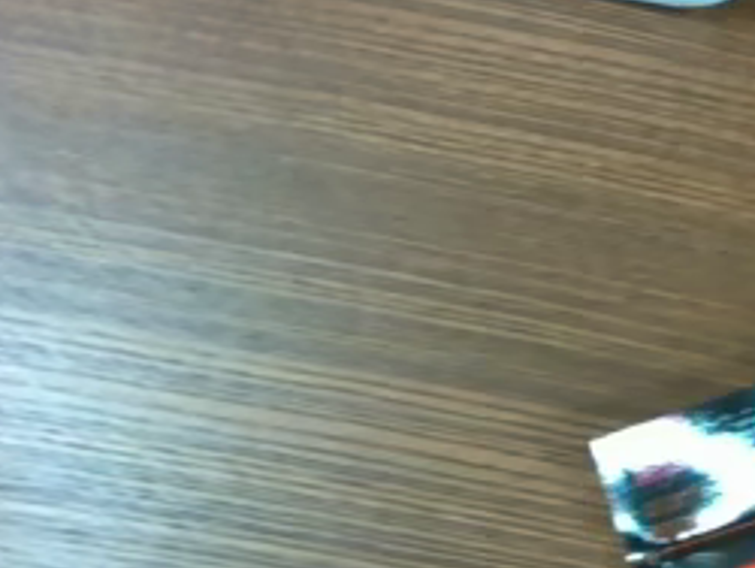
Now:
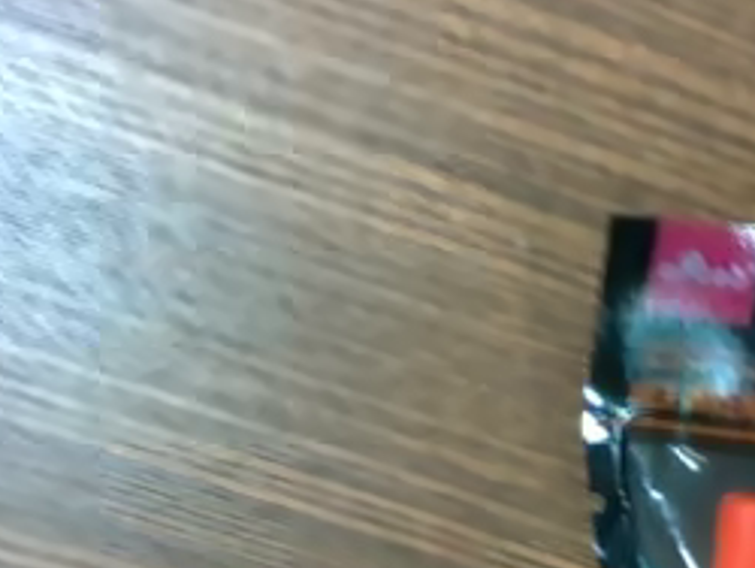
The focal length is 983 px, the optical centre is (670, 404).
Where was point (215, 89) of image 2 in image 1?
[408, 106]
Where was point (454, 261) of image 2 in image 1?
[553, 181]
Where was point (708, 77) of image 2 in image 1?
[685, 67]
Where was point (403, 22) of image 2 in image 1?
[510, 60]
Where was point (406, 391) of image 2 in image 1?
[533, 256]
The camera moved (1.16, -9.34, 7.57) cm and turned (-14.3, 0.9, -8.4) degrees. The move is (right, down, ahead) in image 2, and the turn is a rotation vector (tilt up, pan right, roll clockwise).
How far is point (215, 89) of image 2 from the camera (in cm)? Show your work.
In image 1: (408, 106)
Lens distortion: small
Corrected for the turn = (408, 106) rotated by (14.3, -0.9, 8.4) degrees = (430, -235)
Shift in y = -235 − 89 = -324 px
Pixels from centre = -235 − 404 = -639 px
Depth = (focal length × move down − pixels from centre × move ahead) / shift = (983 × (-9.34) − (-639) × 7.57) / (-324) = (-9181.22 − (-4837.23)) / (-324) = -4343.99 / (-324) = 13.4 cm
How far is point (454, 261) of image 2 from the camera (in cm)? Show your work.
In image 1: (553, 181)
Lens distortion: small
Corrected for the turn = (553, 181) rotated by (14.3, -0.9, 8.4) degrees = (582, -117)
Shift in y = -117 − 261 = -378 px
Pixels from centre = -117 − 404 = -521 px
Depth = (focal length × move down − pixels from centre × move ahead) / shift = (983 × (-9.34) − (-521) × 7.57) / (-378) = (-9181.22 − (-3943.97)) / (-378) = -5237.25 / (-378) = 13.9 cm
